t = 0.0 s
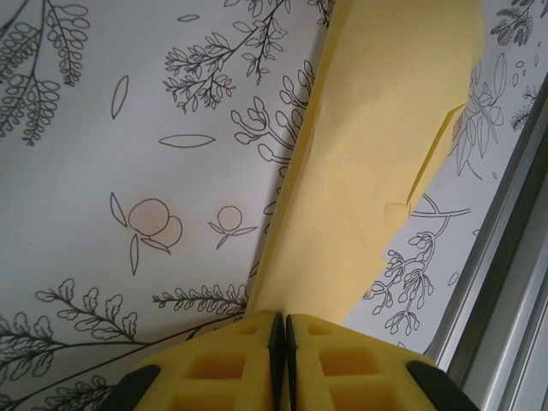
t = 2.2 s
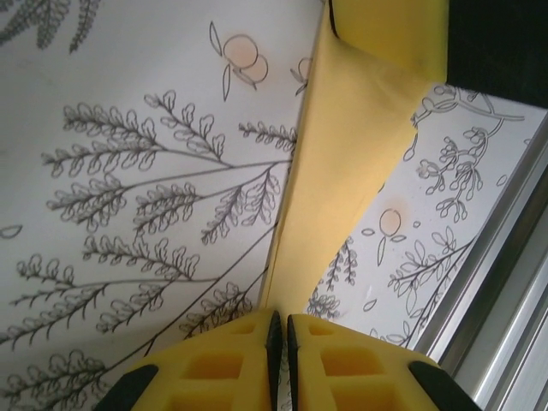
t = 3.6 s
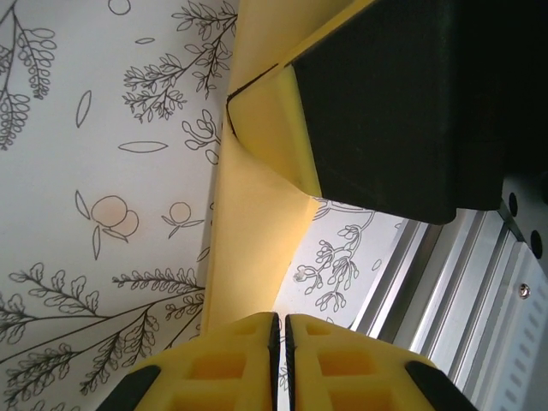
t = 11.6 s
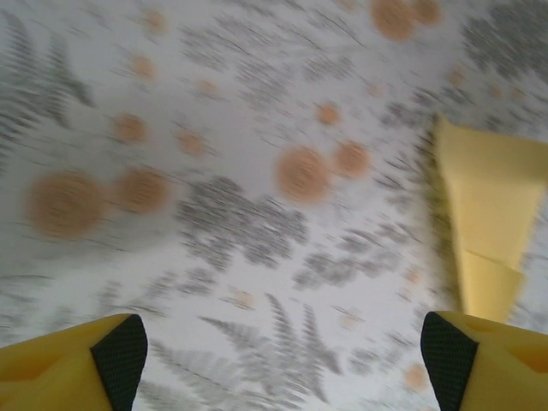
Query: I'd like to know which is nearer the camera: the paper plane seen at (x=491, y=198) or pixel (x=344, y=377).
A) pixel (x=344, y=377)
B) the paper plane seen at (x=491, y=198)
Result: A
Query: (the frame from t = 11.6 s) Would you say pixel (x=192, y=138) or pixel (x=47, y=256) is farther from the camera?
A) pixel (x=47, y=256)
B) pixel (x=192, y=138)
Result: B
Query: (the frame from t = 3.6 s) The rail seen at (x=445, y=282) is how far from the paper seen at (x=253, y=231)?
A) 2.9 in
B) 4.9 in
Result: B
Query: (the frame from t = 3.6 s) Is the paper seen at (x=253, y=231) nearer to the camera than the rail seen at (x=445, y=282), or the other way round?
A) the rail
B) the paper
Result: B
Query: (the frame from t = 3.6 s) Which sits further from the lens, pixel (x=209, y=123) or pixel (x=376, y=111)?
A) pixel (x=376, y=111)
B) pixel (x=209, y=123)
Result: B
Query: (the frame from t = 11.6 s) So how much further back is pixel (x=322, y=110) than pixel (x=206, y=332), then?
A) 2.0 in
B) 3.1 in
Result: A
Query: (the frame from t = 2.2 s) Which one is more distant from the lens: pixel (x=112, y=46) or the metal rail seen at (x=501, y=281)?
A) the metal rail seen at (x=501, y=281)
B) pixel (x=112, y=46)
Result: A
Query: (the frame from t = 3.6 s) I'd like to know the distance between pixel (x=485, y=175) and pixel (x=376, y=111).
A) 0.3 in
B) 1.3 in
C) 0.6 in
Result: B
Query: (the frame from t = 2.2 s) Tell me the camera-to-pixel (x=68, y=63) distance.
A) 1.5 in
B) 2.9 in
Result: B
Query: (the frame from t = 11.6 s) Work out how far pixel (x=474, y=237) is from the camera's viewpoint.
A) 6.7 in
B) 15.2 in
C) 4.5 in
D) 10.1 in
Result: D
